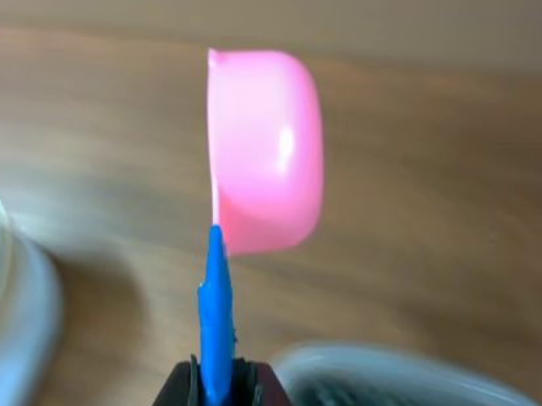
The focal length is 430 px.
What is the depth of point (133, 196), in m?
0.383
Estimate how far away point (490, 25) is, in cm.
35.3
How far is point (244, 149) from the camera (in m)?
0.125
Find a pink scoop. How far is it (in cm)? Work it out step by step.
Pixel: (264, 114)
Edges: (209, 152), (321, 147)
Size in pixels = √((321 − 209)² + (152 − 147)²) = 112 px
Real size ≈ 3.5 cm
Depth = focal length × real size ÷ size in pixels = 430 × 3.5 ÷ 112 = 13.4 cm
